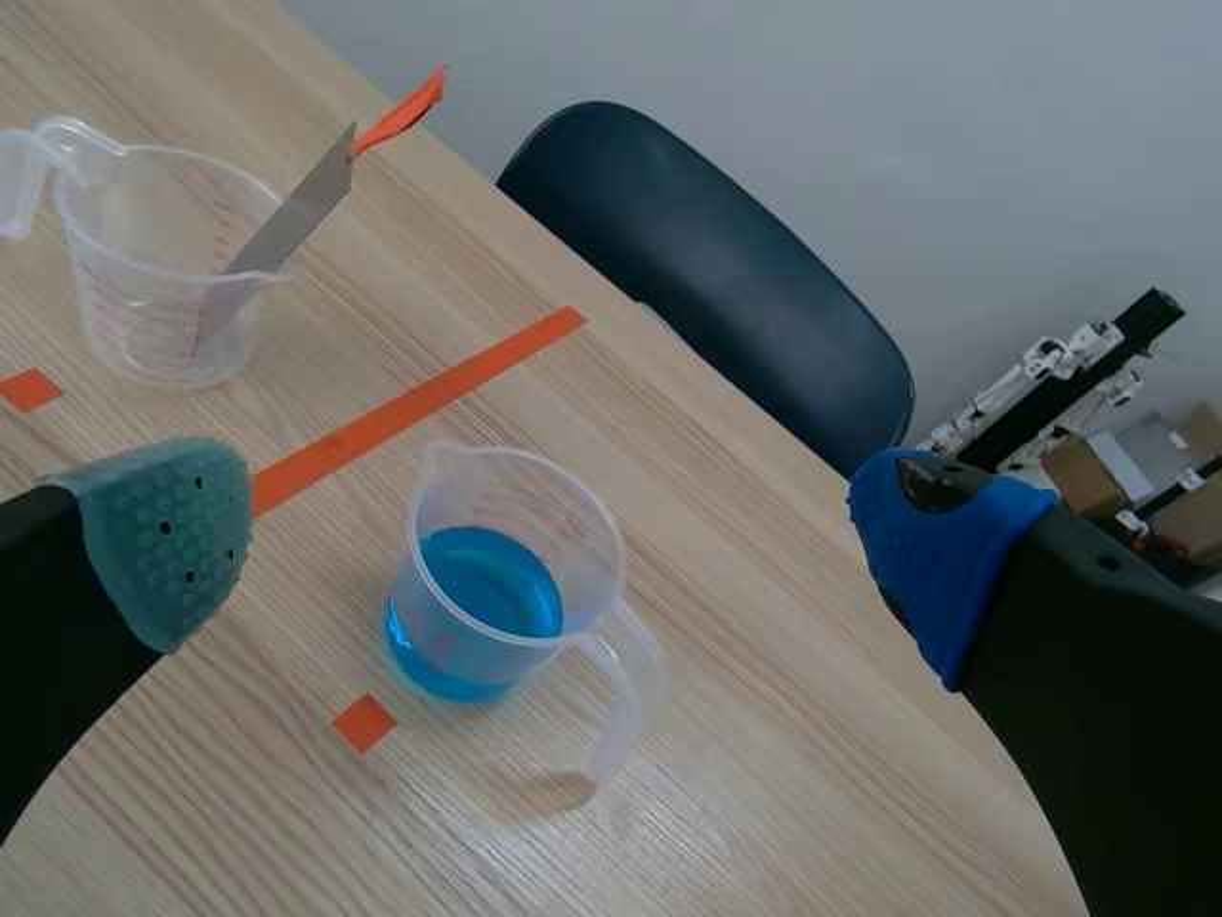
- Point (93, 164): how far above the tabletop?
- 3.2in
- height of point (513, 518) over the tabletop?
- 2.0in
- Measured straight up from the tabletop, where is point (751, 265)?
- 1.6in
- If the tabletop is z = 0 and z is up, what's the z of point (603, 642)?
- 3.1in
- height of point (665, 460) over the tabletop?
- 0.0in
